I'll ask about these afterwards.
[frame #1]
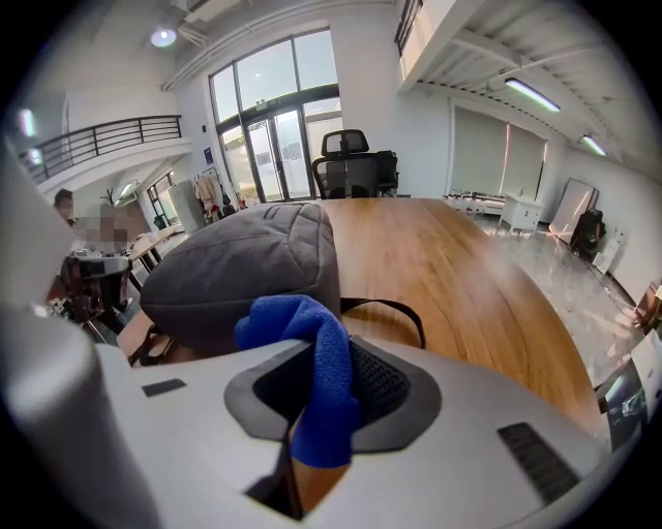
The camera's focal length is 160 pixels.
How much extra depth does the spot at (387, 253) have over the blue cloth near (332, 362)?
11 in
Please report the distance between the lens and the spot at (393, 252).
14 in
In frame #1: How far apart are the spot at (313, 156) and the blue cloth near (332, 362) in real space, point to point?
172 in
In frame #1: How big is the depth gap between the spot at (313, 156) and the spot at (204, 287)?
133 in
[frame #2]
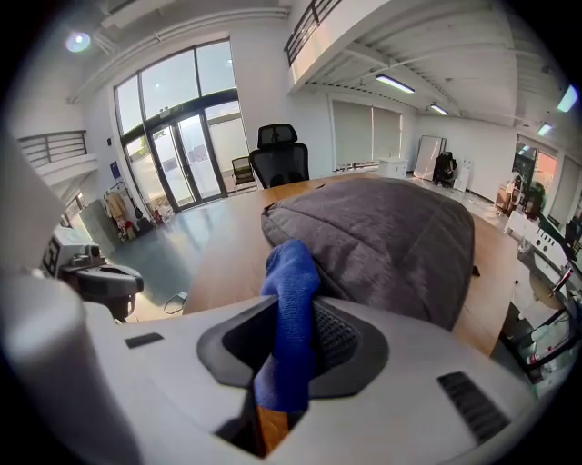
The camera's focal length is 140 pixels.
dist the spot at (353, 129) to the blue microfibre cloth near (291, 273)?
182 in
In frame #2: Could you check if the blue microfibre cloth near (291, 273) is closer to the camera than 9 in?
yes
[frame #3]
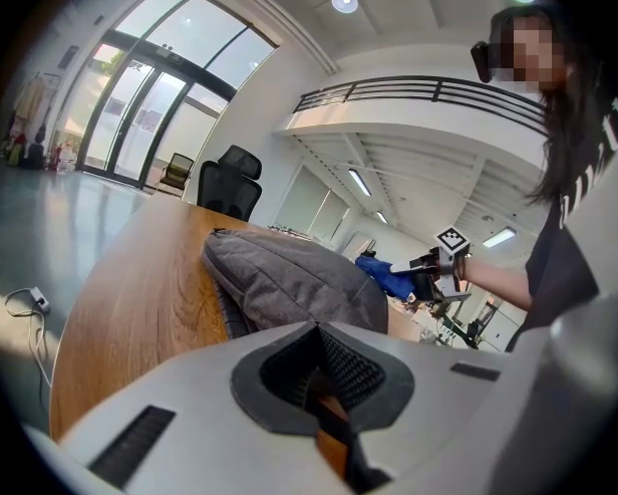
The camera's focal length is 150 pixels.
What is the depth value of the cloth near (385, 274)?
13 in
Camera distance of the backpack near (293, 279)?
8 in
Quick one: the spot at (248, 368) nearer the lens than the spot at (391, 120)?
yes
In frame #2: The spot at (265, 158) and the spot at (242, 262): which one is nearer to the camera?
the spot at (242, 262)
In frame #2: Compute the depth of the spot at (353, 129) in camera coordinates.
128 in
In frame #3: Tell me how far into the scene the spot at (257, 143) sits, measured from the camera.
117 in
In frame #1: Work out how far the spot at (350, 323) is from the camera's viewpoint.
9 in
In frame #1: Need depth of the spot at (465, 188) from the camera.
110 in
